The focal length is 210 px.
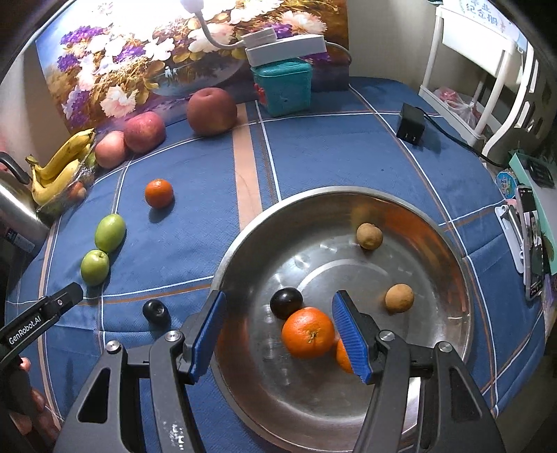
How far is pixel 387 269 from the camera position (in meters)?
0.18

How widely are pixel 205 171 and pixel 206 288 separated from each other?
5.83 inches

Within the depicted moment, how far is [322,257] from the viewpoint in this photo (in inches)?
7.60

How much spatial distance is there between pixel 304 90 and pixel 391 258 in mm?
262

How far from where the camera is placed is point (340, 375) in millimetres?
146

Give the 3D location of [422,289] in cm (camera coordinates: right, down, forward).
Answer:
(13.9, 4.8, 16.7)

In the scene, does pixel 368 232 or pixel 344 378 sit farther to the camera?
pixel 368 232

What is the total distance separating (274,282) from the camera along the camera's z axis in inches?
7.35

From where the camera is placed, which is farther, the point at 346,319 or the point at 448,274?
the point at 448,274

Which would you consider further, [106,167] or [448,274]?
[106,167]

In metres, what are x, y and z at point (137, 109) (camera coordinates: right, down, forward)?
(-0.258, -0.240, 0.277)

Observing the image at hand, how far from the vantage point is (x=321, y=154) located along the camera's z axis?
247 millimetres

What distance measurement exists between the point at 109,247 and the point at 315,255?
0.783ft

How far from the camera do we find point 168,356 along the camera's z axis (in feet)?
0.20

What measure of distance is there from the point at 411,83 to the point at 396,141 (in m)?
0.34

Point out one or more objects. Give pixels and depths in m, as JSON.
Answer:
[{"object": "dark plum", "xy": [286, 302], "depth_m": 0.156}, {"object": "black adapter", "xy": [411, 127], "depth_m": 0.232}, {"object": "steel bowl", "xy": [429, 255], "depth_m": 0.167}, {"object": "teal box", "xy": [284, 87], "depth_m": 0.249}]

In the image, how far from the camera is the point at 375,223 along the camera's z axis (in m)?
0.19

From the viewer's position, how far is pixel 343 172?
233 mm
